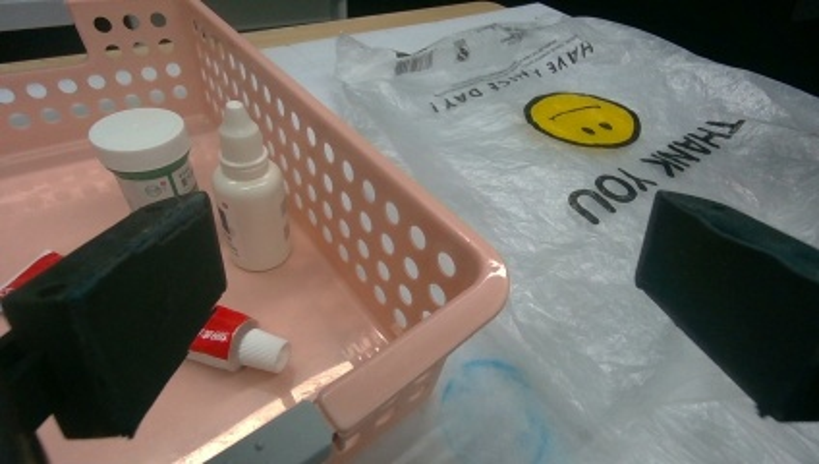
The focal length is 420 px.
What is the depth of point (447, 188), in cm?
28.1
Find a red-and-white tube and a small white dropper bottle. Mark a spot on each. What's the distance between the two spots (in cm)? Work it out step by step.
Red-and-white tube: pixel (226, 341), depth: about 16.3 cm
Small white dropper bottle: pixel (250, 203), depth: about 18.2 cm
Gap in the image plane: about 5.5 cm
Depth gap = 18.2 - 16.3 = 1.9 cm
Straight-line distance = sqrt(gap in the image plane^2 + depth gap^2) = sqrt(5.5^2 + 1.9^2) = 5.8 cm
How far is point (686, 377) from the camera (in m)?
0.197
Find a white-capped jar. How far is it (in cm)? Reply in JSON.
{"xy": [145, 149], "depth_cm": 19.1}
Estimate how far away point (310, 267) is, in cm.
21.8
